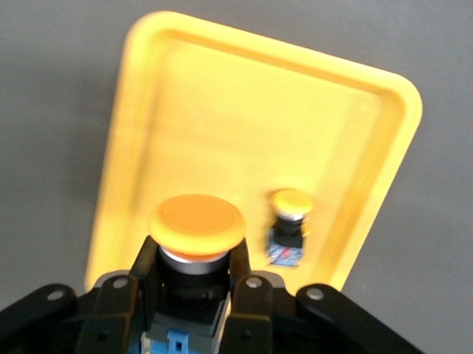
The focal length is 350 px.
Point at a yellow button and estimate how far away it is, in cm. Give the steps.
Location: (189, 224)
Edge pixels: (149, 225), (244, 225)
Span in pixels = 244 - 149 = 95 px
Actual span ~ 4.0 cm
Distance = focal length * actual span / span in pixels = 350 * 4.0 / 95 = 14.7 cm
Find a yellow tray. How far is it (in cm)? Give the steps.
Location: (231, 115)
Edge pixels: (108, 146), (385, 193)
Span in pixels = sqrt((385 - 108)**2 + (193 - 146)**2) = 281 px
Actual span ~ 27.0 cm
Distance = focal length * actual span / span in pixels = 350 * 27.0 / 281 = 33.6 cm
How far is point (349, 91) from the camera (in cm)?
33.4
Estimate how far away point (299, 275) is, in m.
0.40
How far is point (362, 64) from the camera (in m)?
0.33
